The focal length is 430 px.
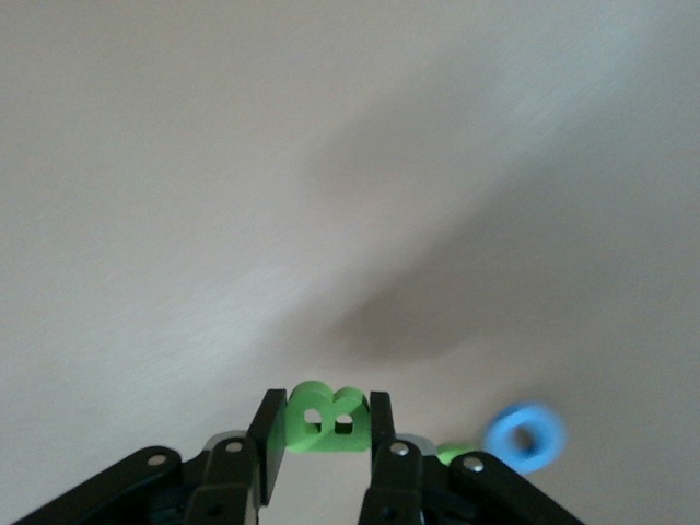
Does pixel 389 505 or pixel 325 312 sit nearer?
pixel 389 505

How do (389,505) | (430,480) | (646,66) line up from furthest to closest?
(646,66)
(430,480)
(389,505)

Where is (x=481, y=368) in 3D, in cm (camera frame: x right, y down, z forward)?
(6.2, 4.9, 20.6)

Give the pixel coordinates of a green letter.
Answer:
(321,420)

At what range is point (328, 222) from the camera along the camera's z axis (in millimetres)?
202

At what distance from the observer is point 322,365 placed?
207 mm

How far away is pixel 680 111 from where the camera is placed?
195 mm

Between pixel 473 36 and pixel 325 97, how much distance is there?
0.074 m

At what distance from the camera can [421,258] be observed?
20.3 centimetres

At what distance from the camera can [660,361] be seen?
8.02 inches

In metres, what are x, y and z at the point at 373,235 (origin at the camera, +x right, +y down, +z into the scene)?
(0.010, -0.015, 0.202)

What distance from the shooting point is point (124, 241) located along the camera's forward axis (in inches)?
8.10

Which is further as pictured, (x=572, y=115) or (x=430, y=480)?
(x=572, y=115)

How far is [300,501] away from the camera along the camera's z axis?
21.3cm

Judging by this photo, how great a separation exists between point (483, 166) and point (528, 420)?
0.124m

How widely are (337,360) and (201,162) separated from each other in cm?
11.6

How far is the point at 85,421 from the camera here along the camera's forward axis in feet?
0.699

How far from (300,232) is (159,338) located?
8.8cm
